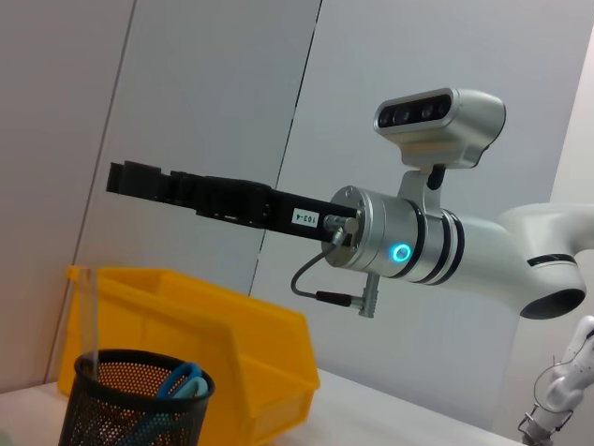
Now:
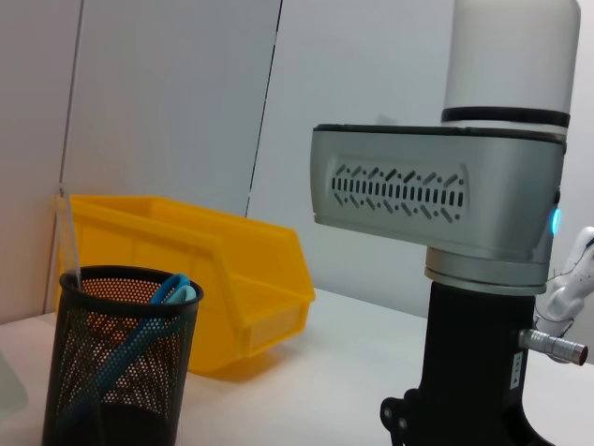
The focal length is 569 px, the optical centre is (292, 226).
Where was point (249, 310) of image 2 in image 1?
[252, 394]
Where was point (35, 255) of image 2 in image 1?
[43, 324]
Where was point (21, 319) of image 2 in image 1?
[21, 388]
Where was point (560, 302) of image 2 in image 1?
[560, 392]
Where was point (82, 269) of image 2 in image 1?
[99, 354]
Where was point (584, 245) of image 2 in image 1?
[584, 335]
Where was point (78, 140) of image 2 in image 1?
[98, 212]
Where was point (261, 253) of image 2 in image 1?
[268, 335]
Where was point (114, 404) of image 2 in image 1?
out of view
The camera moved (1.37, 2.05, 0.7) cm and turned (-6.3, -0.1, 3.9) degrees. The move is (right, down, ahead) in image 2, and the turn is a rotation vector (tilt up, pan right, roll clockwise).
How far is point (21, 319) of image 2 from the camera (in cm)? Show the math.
Match in image 1: (21, 388)
Lens distortion: small
Corrected for the turn = (21, 388) rotated by (6.3, 0.1, -3.9) degrees = (39, 339)
Shift in y = 339 - 319 = 20 px
Pixels from centre = 339 - 226 = 113 px
Depth = (focal length · move down - pixels from centre · move ahead) / shift = (569 · 2.05 - 113 · 0.7) / 20 = (1166.45 - 79.1) / 20 = 1087.35 / 20 = 54.4 cm
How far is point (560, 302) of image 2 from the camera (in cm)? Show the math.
Match in image 1: (560, 392)
Lens distortion: small
Corrected for the turn = (560, 392) rotated by (6.3, 0.1, -3.9) degrees = (563, 308)
Shift in y = 308 - 302 = 6 px, too small to triangulate
Estimated depth ≈ 176.1 cm
